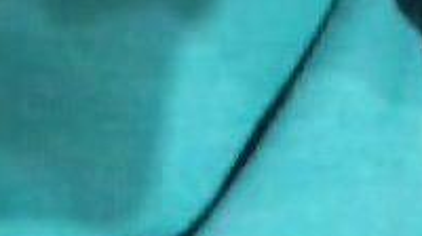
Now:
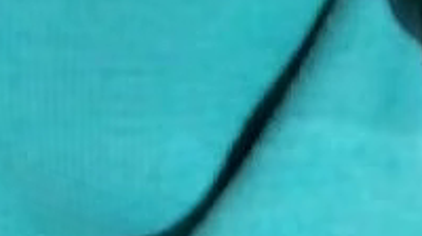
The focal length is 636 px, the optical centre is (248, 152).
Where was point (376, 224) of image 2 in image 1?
moved
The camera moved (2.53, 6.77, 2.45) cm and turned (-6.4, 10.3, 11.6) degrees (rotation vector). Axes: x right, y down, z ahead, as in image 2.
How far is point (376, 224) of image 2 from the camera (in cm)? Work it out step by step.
Match in image 1: it moved, so can't triangulate
Depth ≈ 7.0 cm
